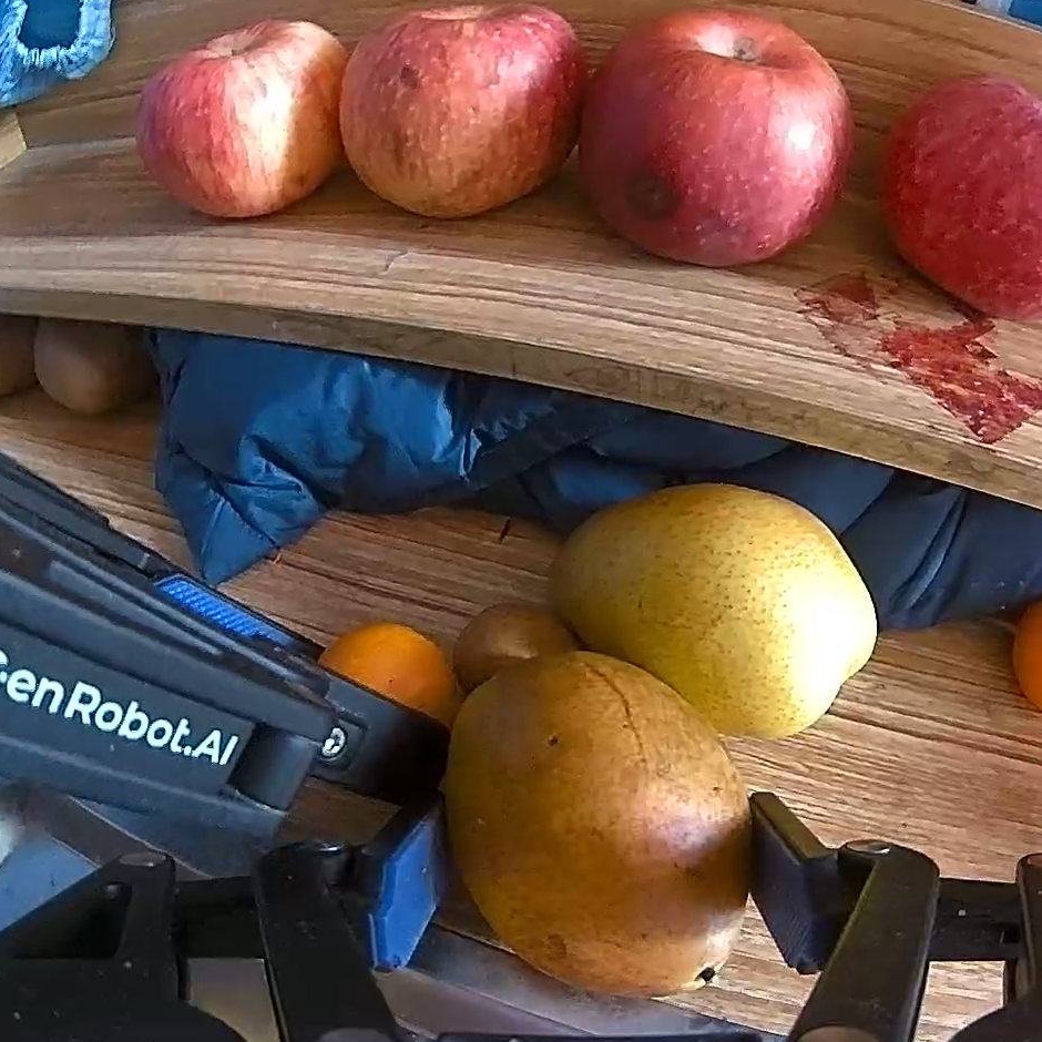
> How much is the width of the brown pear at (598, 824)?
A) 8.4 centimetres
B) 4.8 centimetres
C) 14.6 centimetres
B) 4.8 centimetres
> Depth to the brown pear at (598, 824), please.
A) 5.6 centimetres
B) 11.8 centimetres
B) 11.8 centimetres
